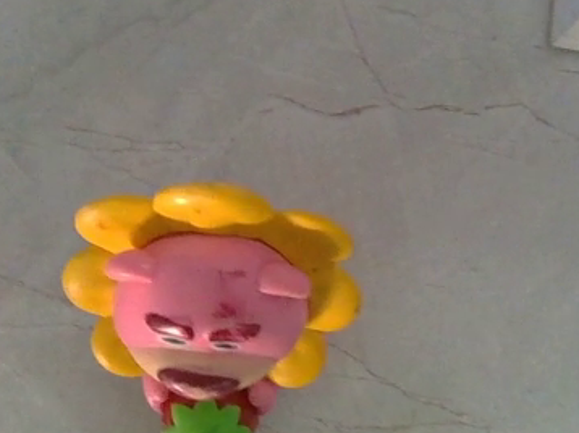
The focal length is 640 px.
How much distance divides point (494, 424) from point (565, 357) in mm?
26

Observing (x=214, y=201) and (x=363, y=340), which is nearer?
(x=214, y=201)

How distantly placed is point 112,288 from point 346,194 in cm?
6.9

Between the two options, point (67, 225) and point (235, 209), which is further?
point (67, 225)

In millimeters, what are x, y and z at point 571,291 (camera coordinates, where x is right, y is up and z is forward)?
(74, -20, 164)

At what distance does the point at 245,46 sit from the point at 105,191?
5.4cm

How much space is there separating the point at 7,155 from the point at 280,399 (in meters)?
0.095

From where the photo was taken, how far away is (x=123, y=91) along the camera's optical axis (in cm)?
17.0

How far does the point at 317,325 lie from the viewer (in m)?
0.130

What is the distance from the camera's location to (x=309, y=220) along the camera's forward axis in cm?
11.3

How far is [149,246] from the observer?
11.5 centimetres

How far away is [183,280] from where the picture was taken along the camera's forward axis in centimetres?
10.9

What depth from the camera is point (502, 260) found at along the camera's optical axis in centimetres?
16.5

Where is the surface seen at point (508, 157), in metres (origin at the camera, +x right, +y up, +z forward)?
(0.059, 0.016, 0.170)

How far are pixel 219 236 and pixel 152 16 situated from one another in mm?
87

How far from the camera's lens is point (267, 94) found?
171mm

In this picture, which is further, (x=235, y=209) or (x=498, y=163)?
(x=498, y=163)

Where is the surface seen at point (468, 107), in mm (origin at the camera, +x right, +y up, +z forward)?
(48, 30, 172)

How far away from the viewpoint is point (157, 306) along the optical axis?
10.9 cm

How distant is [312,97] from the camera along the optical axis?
17.1cm

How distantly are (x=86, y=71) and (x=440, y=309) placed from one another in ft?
0.368
